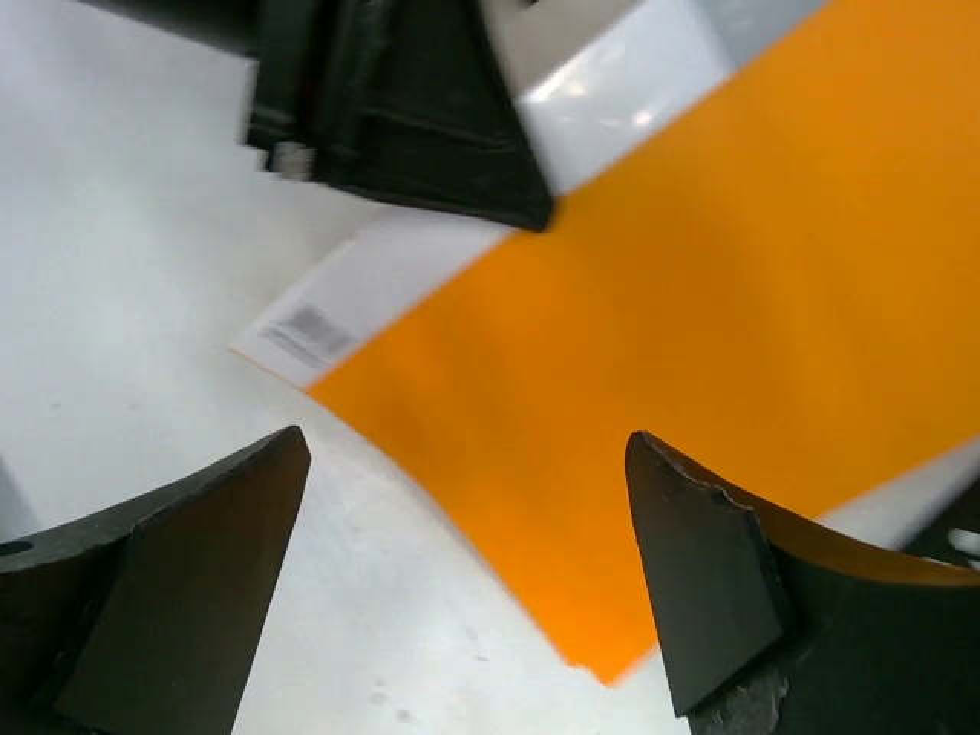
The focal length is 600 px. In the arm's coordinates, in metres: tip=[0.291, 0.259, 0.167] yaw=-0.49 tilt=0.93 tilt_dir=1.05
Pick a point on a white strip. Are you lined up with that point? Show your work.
White strip: pixel (659, 60)
Going straight down, the gripper lands at: (465, 426)
Gap right in the picture ≈ 0.061 m
Gap up in the picture ≈ 0.120 m
Picture right, in the arm's axes = (cos(yaw), sin(yaw)) = (cos(-0.49), sin(-0.49)) = (0.882, -0.471)
Picture up, in the arm's axes = (-sin(yaw), cos(yaw)) = (0.471, 0.882)
Move = gap right · picture right + gap up · picture up = 0.061 · (0.882, -0.471) + 0.120 · (0.471, 0.882) = (0.110, 0.077) m
Target = tip + move = (0.291, 0.259) + (0.110, 0.077) = (0.401, 0.336) m
Length of the move = √(0.110² + 0.077²) = 0.134 m
Lined up (within 0.02 m)? 0.134 ≥ 0.02, so no
